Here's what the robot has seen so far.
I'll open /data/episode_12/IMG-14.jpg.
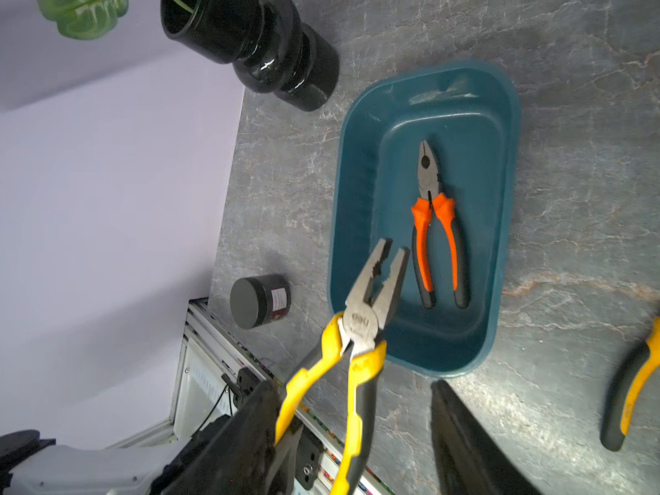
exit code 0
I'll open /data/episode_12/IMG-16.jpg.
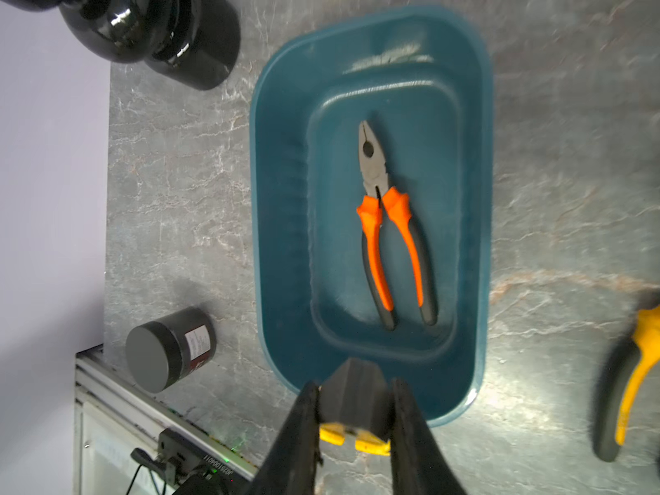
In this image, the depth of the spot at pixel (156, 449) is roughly 419 mm.
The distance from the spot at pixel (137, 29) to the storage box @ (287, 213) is 170 mm.
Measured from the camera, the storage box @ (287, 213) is 245 mm away.
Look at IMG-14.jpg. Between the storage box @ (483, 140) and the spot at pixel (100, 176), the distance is 554 mm.
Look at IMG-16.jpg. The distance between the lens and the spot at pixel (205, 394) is 365 mm.
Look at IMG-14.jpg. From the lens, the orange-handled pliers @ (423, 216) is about 281 mm away.
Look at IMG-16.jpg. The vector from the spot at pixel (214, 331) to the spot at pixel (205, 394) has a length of 83 mm.
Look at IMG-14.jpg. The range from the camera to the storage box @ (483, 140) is 256 mm.
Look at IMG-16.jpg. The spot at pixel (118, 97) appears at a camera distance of 379 mm.
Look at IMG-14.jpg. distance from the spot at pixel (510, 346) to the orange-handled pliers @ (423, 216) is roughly 140 mm
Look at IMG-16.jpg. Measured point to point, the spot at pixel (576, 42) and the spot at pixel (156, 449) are 620 mm apart.
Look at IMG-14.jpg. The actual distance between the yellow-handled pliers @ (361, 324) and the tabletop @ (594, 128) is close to 244 mm.
